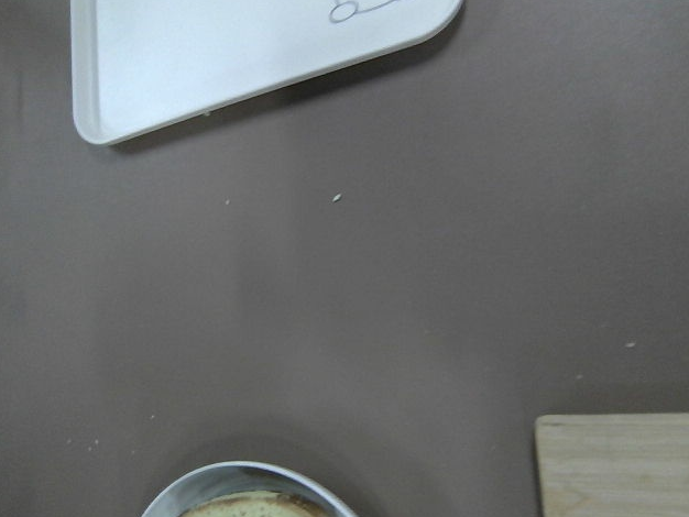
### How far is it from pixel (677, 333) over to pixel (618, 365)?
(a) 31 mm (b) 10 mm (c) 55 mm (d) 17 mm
(a) 31 mm

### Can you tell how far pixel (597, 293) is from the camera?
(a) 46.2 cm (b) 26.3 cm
(b) 26.3 cm

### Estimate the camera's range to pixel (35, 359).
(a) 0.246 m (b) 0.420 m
(b) 0.420 m

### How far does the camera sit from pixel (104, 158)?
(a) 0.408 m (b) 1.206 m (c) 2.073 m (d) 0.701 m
(a) 0.408 m

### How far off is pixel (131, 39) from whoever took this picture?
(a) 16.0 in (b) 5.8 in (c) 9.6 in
(a) 16.0 in

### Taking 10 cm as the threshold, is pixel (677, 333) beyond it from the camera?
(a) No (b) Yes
(b) Yes

